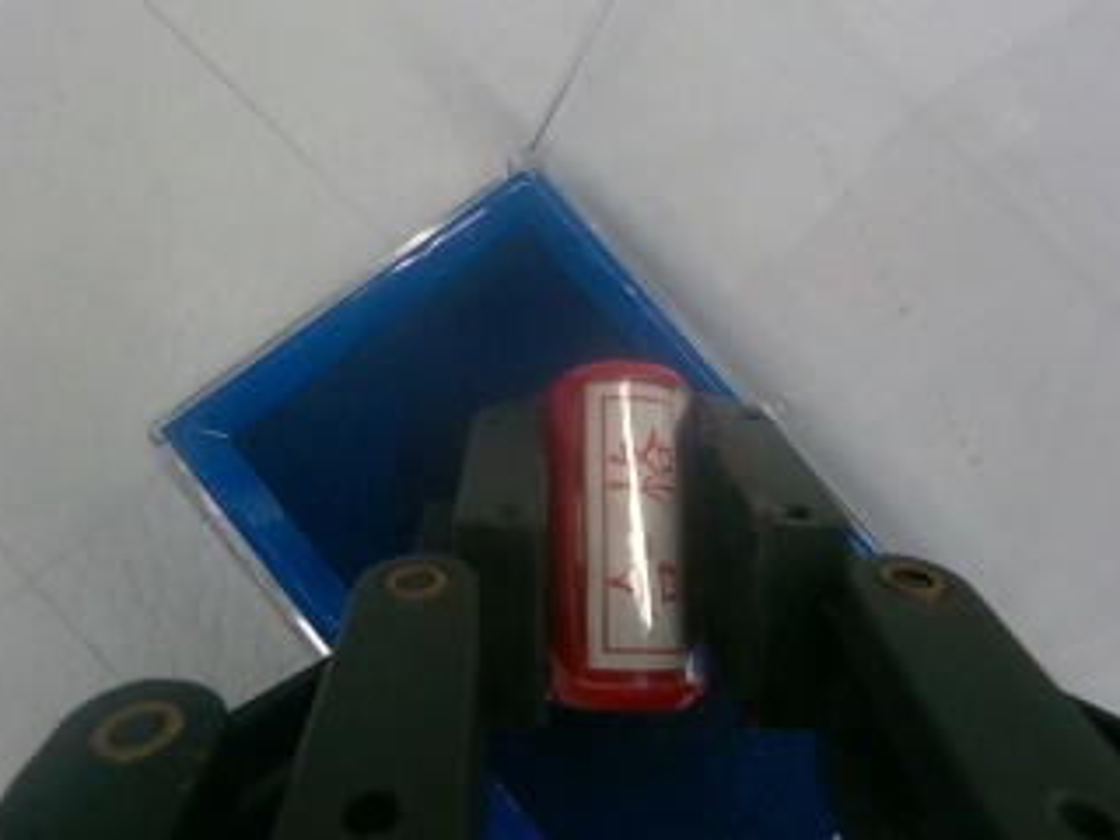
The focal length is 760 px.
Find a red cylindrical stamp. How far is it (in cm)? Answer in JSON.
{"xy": [624, 663], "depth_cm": 8.3}
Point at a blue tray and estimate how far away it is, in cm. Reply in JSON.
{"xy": [320, 446], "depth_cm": 13.2}
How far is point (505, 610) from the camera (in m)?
0.076
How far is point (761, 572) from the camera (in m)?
0.074
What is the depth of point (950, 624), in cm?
6.5
